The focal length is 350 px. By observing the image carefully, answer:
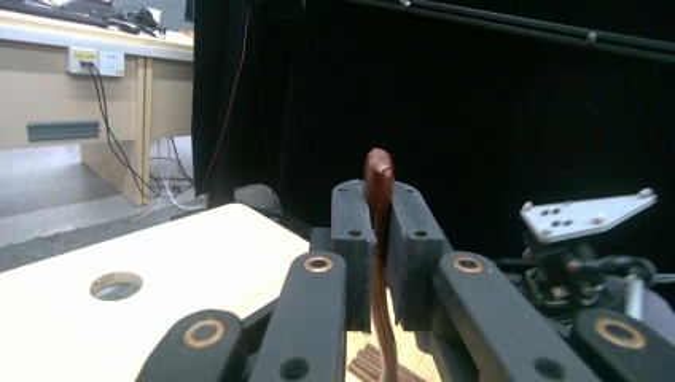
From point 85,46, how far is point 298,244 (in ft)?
3.824

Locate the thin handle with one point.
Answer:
(381, 239)

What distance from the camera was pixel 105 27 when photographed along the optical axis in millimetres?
1307

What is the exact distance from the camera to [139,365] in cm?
30.3

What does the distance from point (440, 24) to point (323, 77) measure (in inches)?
19.10

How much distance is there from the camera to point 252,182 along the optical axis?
1623 millimetres

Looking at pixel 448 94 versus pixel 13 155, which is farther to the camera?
pixel 13 155

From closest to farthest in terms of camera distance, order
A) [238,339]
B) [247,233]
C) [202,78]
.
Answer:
[238,339] → [247,233] → [202,78]

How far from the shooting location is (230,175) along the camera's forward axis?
4.921ft

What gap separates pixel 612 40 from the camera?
2.619 ft

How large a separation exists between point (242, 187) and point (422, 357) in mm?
1353

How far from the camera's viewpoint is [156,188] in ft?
5.567

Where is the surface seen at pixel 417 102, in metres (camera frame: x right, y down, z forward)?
(0.261, -0.291, 1.137)

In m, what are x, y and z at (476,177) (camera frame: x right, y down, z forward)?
(0.428, -0.041, 1.071)

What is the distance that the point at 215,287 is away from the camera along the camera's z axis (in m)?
0.410

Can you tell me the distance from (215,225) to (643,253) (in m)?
1.024

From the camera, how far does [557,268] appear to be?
0.241 meters

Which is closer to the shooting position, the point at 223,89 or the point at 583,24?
the point at 583,24
